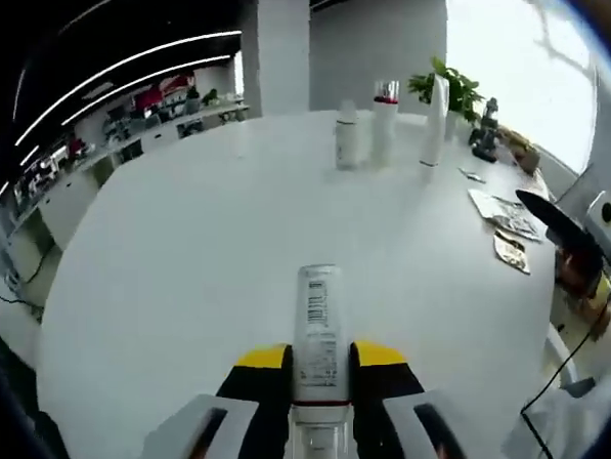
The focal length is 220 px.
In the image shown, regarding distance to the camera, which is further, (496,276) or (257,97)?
(257,97)

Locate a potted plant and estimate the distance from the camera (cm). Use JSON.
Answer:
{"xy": [454, 88], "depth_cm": 59.3}

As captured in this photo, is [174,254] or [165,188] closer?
[174,254]

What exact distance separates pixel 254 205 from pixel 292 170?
11.9 centimetres

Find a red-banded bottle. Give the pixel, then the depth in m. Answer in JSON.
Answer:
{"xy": [385, 124], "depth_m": 0.349}

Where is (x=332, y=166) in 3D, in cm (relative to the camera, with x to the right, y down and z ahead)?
(4.7, -11.3, 37.4)

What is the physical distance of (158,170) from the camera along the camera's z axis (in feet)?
1.487

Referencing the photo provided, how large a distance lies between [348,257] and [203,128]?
4036 millimetres

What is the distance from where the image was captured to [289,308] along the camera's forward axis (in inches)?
6.14

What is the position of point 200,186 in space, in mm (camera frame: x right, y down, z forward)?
(-181, -75, 336)

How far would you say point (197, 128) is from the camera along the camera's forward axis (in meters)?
3.203

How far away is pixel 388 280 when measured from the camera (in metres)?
0.175

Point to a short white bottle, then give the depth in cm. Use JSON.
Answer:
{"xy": [347, 141], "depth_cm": 33.3}

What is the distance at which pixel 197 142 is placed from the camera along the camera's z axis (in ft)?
2.085

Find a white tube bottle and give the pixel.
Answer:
[317,331]

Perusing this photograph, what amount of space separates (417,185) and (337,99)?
3.378 m

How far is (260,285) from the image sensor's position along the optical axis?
0.174 m

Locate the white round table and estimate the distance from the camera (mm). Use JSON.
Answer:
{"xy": [182, 255], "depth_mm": 204}

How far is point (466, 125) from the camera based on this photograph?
677mm

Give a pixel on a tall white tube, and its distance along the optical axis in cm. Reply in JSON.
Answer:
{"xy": [433, 120], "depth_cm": 26.8}

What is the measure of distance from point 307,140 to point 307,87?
8.200 ft

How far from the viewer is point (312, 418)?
0.067 metres

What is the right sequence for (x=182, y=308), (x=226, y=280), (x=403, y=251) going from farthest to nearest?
(x=403, y=251) > (x=226, y=280) > (x=182, y=308)
